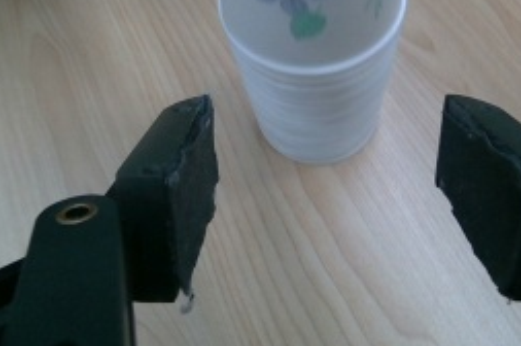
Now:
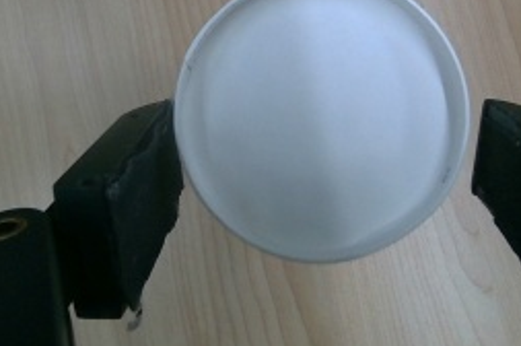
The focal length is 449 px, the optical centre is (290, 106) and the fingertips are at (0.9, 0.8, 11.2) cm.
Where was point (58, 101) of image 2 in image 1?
[74, 151]
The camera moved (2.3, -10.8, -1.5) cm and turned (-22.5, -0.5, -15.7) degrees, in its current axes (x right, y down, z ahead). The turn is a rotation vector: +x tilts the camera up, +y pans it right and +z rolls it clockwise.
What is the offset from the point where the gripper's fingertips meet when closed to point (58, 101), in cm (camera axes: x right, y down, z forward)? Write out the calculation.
Same point in image 1: (74, 151)
Lens distortion: small
With the camera's turn undone = (74, 151) rotated by (22.5, 0.5, 15.7) degrees = (86, -92)
Parallax in y = -92 - 101 = -193 px
Pixels from centre = -92 - 106 = -198 px
Depth = (focal length · move down - pixels from centre · move ahead) / parallax = (449 · (-10.8) - (-198) · (-1.5)) / (-193) = (-4849.2 - 297) / (-193) = -5146.2 / (-193) = 26.7 cm
Right of the camera = (x - centre x) · depth / focal length = (58 - 290) · 26.7 / 449 = -13.8 cm
Down from the camera = (y - centre y) · depth / focal length = (101 - 106) · 26.7 / 449 = -0.3 cm
Offset = (right, down, depth) - fingertips = (-13.8, -0.3, 26.7) - (0.9, 0.8, 11.2) = (-14.7, -1.1, 15.5) cm
Between the fingers? no
